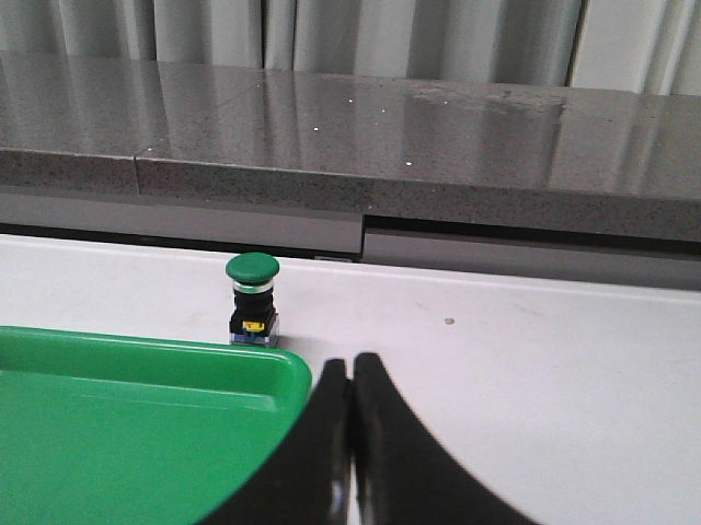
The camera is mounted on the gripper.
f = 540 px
Should the green tray located at x=125, y=429 be moved right or left so that it lands in the horizontal middle of the photo?

right

Name the horizontal side of the gripper, as seen in the picture, where the green button is.

left

Moving the green button toward the green tray located at x=125, y=429: up or down, as seen in the picture?

down

i'm wondering: would 10 cm forward leave the fingertips short of the green tray located at x=125, y=429? (yes/no)

yes

